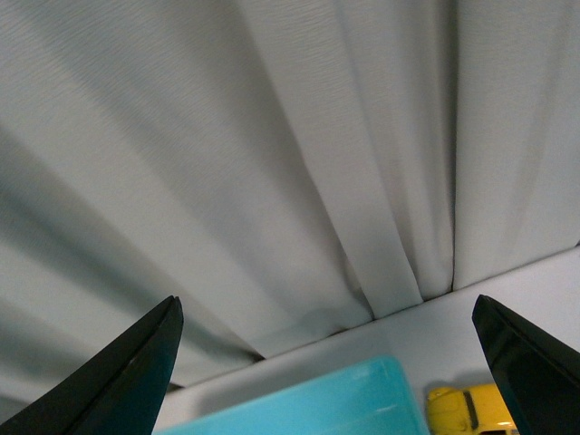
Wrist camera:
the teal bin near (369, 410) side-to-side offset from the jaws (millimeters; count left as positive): -69
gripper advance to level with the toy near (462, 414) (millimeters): 102
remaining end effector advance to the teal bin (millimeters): 134
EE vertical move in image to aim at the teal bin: down
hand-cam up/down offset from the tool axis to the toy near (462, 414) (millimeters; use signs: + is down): +220
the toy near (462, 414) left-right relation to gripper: right
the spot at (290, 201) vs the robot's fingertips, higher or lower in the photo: higher
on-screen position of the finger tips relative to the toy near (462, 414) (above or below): above
